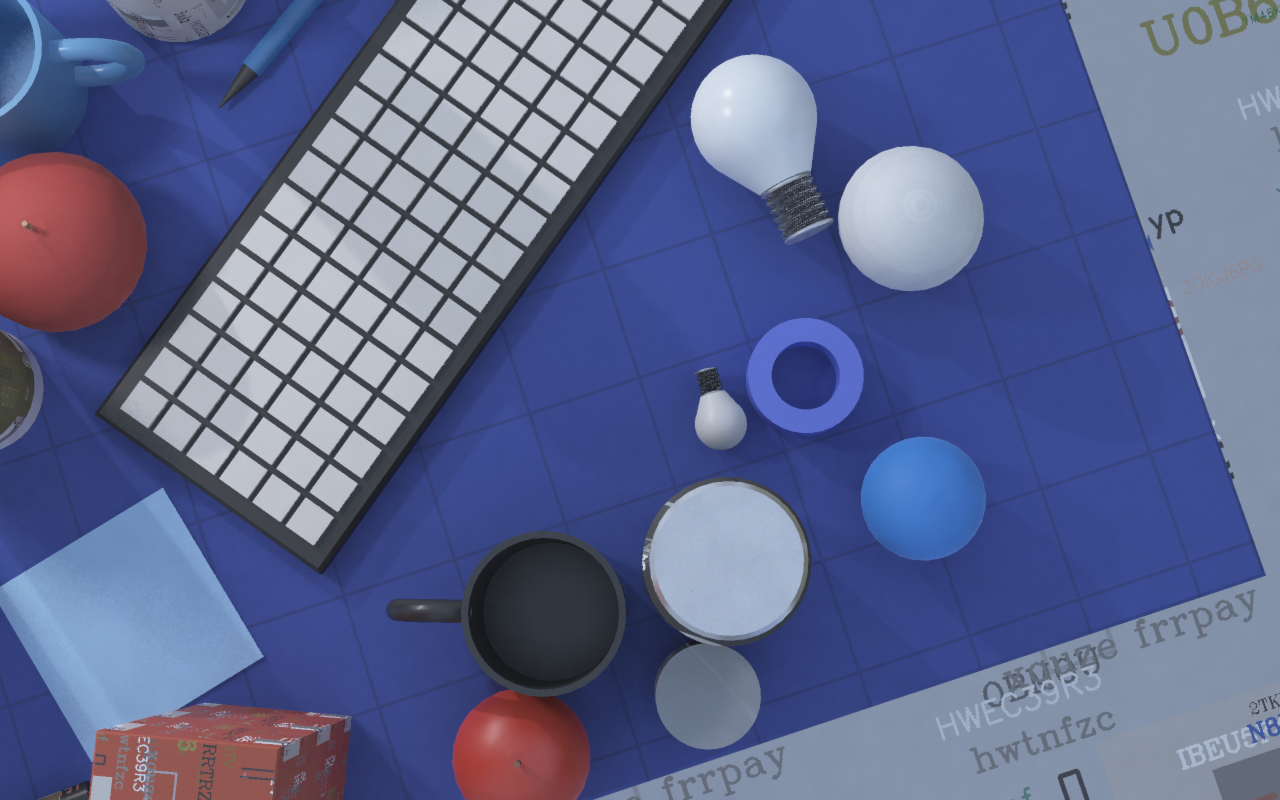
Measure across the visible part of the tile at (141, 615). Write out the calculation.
Physical span ~ 9.3 cm
Opposite edges: (42, 675), (213, 572)
Apparent span = sqrt((213 - 42)**2 + (675 - 572)**2) = 200 px
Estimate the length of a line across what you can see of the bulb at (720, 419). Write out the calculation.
Physical span ~ 3.4 cm
Opposite edges: (720, 378), (721, 449)
Apparent span = sqrt((721 - 720)**2 + (449 - 378)**2) = 71 px
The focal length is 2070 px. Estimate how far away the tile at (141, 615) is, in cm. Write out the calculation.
Distance = focal length * physical span / apparent span = 2070 * 9.3 / 200 = 96.3 cm
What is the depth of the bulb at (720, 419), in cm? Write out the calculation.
Distance = focal length * physical span / apparent span = 2070 * 3.4 / 71 = 99.1 cm
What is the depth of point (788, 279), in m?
0.99
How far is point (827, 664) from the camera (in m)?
0.97
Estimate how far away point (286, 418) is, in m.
0.96
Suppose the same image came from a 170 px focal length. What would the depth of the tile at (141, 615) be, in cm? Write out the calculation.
Distance = focal length * physical span / apparent span = 170 * 9.3 / 200 = 7.9 cm
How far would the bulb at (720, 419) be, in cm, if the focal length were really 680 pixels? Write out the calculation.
Distance = focal length * physical span / apparent span = 680 * 3.4 / 71 = 32.6 cm
